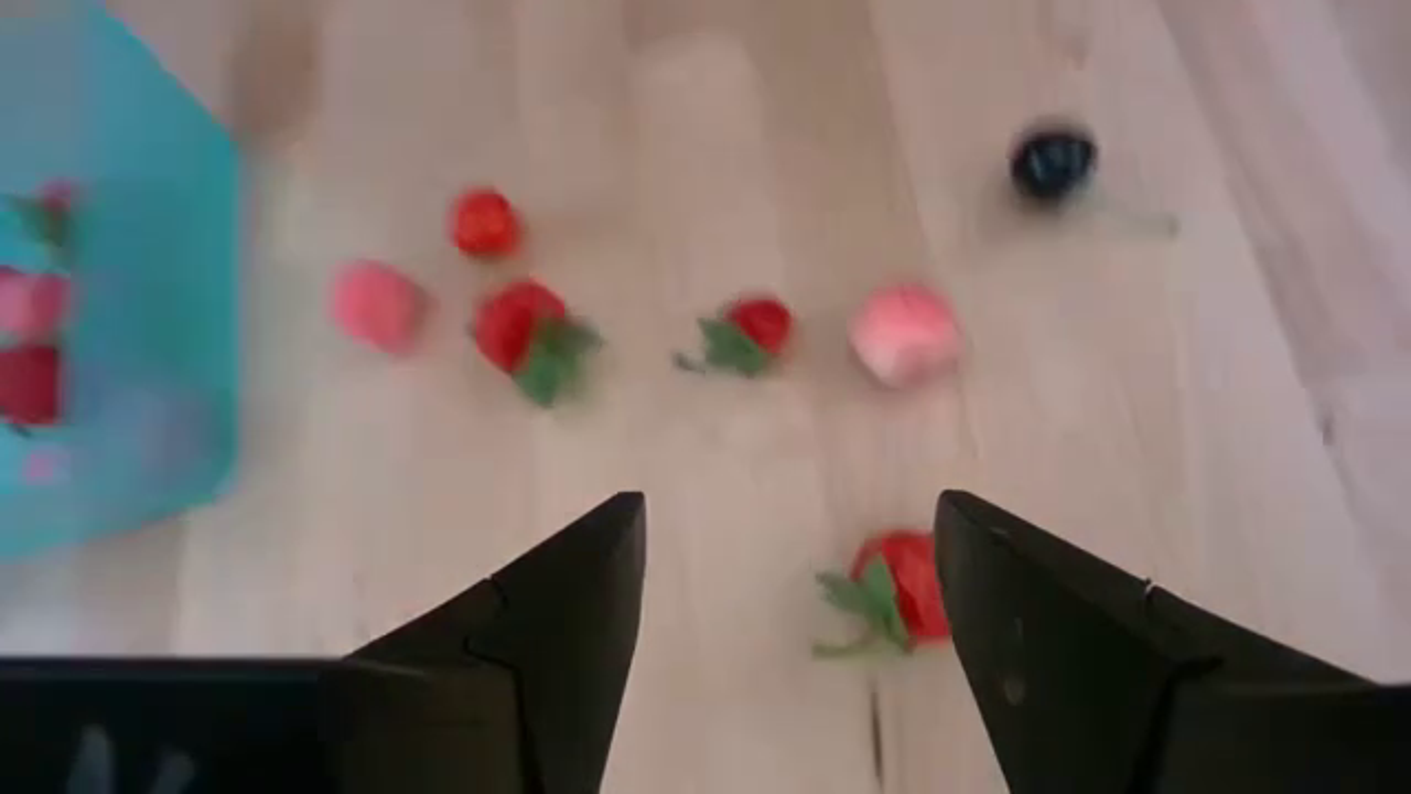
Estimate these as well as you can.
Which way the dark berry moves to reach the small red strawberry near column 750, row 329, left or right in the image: left.
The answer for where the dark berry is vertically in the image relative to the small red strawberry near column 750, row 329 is up.
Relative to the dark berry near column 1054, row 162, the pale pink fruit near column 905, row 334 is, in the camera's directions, 0.05 meters to the left, 0.05 meters down and 0.02 meters back.
